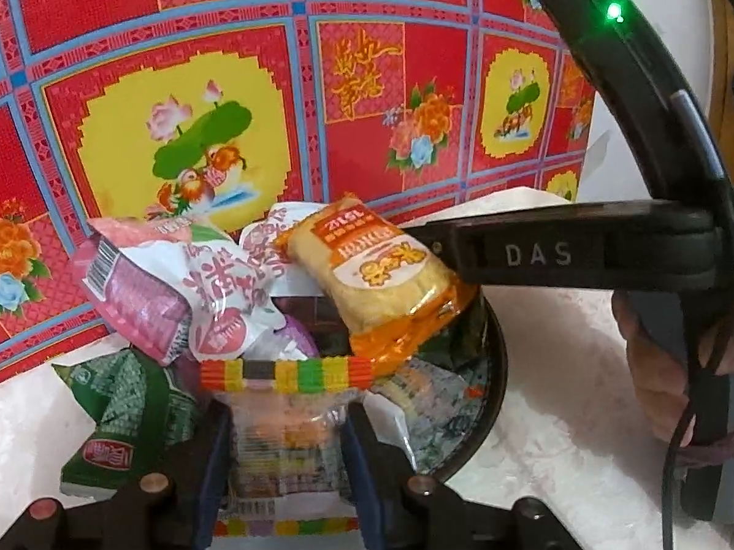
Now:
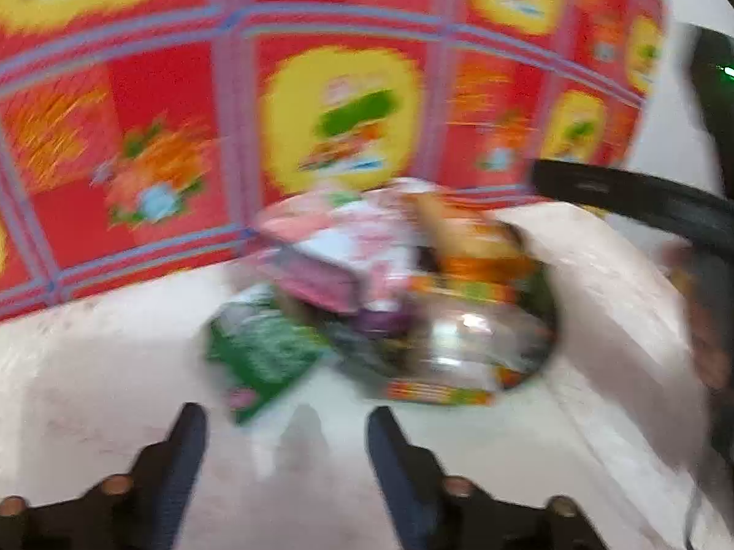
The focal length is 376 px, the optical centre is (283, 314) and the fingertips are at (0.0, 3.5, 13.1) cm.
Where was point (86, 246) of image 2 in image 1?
out of view
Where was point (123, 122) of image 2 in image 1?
out of view
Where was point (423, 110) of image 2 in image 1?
[291, 114]
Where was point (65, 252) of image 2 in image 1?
out of view
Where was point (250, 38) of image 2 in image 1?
[43, 91]
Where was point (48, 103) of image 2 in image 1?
out of view
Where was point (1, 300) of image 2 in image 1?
out of view
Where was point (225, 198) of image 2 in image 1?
[73, 275]
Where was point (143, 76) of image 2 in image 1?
out of view
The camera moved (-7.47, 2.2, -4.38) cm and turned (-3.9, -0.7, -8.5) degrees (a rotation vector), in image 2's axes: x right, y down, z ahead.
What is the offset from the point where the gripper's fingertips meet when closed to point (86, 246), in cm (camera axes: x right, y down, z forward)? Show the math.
Match in image 1: out of view, so can't triangulate
Estimated depth ~ 22.0 cm
Right of the camera ~ -12.9 cm
Down from the camera ~ -4.5 cm
Offset = (right, down, depth) - fingertips = (-12.9, -4.5, 22.0) - (0.0, 3.5, 13.1) = (-12.9, -8.0, 8.9) cm
If I closed now, would that point be between the fingertips? no
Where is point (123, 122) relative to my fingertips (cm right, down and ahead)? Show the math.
Match in image 1: out of view, so can't triangulate
Estimated depth ~ 17.4 cm
Right of the camera ~ -8.8 cm
Down from the camera ~ -10.6 cm
Offset = (right, down, depth) - fingertips = (-8.8, -10.6, 17.4) - (0.0, 3.5, 13.1) = (-8.8, -14.1, 4.3) cm
If I closed now, would that point be between the fingertips? no
